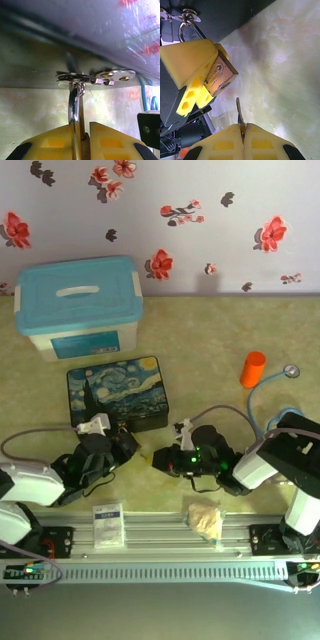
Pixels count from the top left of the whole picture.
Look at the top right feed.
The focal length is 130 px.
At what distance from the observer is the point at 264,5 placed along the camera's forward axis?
0.350 ft

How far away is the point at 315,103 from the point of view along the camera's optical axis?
0.07 meters

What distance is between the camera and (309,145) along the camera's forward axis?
79mm

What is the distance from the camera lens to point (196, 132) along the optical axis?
1.117ft

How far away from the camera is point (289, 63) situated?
91mm

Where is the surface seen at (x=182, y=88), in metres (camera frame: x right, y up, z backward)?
(-0.038, -0.006, -0.087)

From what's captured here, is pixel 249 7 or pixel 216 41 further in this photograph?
pixel 216 41

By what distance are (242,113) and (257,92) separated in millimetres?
44

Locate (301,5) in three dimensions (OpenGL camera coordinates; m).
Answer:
(0.038, 0.046, -0.079)

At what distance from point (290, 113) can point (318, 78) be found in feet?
0.11

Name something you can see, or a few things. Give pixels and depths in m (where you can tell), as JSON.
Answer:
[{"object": "padlock", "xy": [220, 75], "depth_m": 0.100}, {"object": "thin dark key", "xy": [239, 113]}]

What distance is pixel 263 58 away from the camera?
4.58 inches

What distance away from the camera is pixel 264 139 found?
0.233 ft

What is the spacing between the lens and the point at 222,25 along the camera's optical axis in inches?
5.88

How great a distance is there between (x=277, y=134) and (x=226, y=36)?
148mm

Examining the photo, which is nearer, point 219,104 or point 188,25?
point 188,25

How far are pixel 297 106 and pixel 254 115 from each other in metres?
0.06
